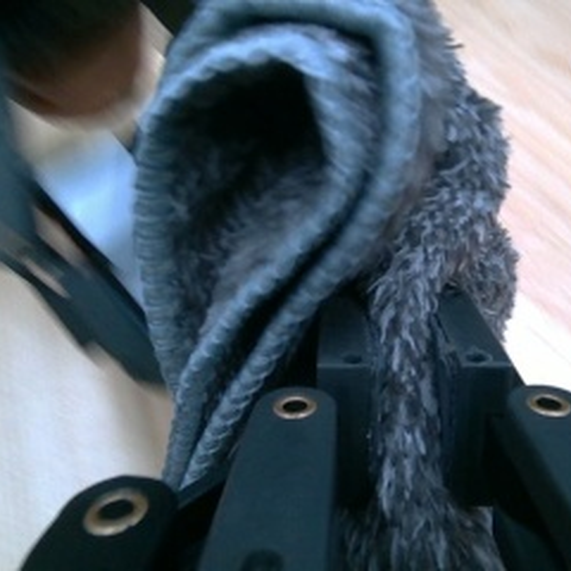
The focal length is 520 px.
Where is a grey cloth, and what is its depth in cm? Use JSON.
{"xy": [322, 215], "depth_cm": 8.0}
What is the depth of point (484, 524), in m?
0.080
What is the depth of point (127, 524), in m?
0.055
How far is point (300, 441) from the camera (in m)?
0.063
